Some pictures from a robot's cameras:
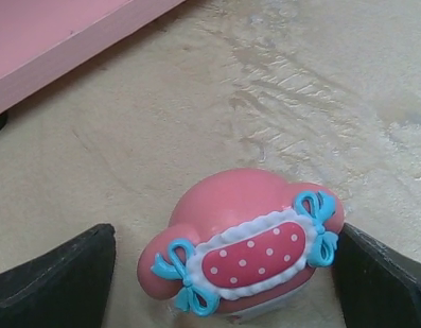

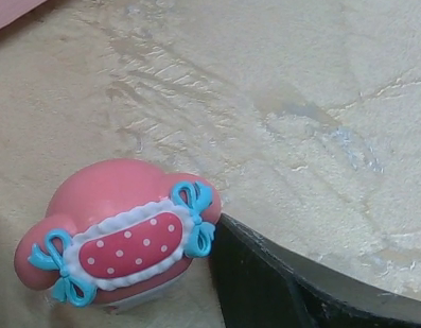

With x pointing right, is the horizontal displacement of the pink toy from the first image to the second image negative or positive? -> Negative.
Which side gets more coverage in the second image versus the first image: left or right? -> Right.
